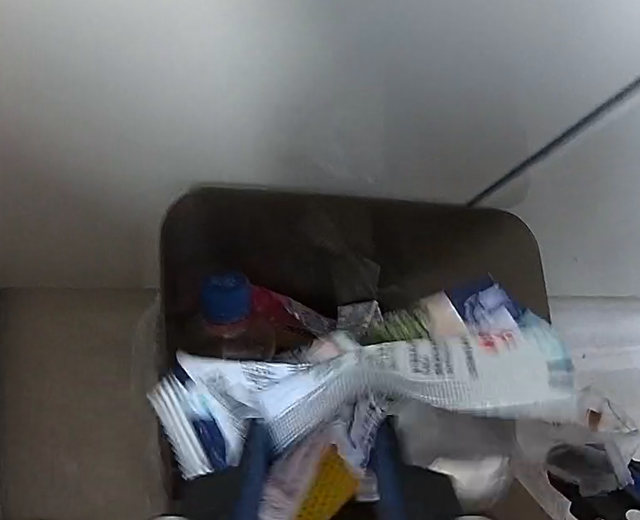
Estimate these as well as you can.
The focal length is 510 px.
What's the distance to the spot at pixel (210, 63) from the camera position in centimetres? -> 13.7
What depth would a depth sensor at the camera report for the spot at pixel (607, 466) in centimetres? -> 13.1
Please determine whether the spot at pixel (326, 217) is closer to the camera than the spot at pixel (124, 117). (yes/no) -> no
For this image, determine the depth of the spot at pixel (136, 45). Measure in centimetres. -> 12.5
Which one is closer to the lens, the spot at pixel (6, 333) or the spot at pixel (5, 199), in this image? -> spot at pixel (5, 199)
